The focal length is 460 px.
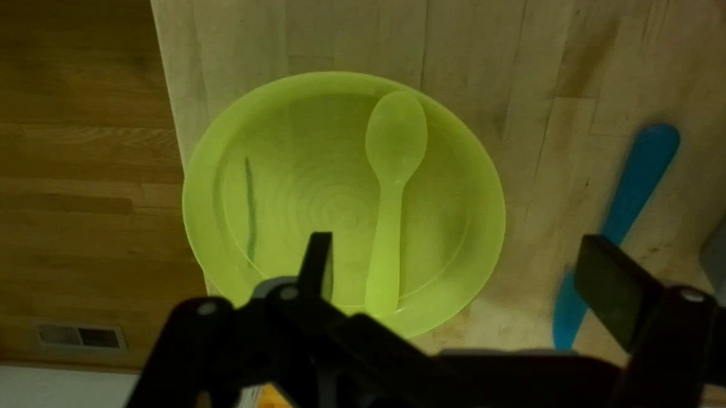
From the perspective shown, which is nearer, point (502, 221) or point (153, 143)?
point (502, 221)

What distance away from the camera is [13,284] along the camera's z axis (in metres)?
1.560

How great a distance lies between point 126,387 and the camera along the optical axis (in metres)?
1.689

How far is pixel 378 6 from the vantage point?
220 millimetres

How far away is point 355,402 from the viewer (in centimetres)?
10.3

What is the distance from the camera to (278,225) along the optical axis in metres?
0.284

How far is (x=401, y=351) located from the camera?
0.088 meters

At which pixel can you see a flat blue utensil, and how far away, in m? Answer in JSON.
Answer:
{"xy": [624, 206], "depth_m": 0.263}

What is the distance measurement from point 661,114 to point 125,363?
192.3 centimetres

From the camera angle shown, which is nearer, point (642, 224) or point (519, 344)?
point (642, 224)

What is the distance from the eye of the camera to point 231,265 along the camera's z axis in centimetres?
29.5

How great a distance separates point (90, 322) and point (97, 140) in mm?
735

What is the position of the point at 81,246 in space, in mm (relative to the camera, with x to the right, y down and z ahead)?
(-891, 135, 1455)

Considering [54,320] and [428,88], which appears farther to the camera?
[54,320]

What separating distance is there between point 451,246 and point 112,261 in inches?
58.23

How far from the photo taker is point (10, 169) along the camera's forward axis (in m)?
1.332

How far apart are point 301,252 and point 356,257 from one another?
3.6cm

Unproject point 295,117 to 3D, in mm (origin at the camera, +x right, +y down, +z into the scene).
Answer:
(-36, -47, 247)
